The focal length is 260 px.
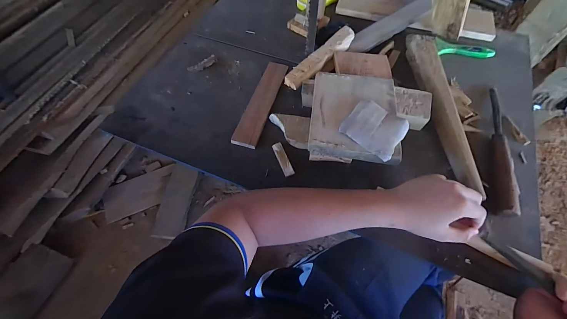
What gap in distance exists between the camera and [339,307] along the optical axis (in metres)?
0.448

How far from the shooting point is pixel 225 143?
1.642 feet

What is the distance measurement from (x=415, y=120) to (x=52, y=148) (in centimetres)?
127.7

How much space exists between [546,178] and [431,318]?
1140 mm

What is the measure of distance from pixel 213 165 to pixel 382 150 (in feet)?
0.982

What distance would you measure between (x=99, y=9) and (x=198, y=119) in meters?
0.840

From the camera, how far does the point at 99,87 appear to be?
1047 mm

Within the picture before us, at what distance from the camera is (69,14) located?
0.897 meters

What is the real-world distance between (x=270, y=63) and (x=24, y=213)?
108.1 centimetres

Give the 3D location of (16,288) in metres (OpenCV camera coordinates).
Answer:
(-0.971, 0.468, 0.933)

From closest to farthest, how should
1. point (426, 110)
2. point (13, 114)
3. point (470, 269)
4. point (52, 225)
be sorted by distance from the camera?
point (470, 269) → point (426, 110) → point (13, 114) → point (52, 225)

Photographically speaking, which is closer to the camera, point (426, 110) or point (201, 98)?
point (426, 110)

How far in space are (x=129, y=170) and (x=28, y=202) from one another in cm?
35.0

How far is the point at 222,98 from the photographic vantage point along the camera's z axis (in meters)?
0.543

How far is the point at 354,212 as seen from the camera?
379 millimetres

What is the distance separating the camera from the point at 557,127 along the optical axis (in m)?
1.293

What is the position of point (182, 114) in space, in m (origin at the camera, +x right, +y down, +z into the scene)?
(-0.210, -0.094, 0.531)

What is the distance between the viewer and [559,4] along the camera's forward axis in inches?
33.67

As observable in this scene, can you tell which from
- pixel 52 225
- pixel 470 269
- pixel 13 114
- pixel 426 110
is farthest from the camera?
pixel 52 225

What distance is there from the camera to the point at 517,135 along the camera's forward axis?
1.596 ft

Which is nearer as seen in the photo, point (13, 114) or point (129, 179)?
point (13, 114)

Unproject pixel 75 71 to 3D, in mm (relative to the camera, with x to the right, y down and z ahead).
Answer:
(-798, -338, 983)

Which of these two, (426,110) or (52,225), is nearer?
(426,110)
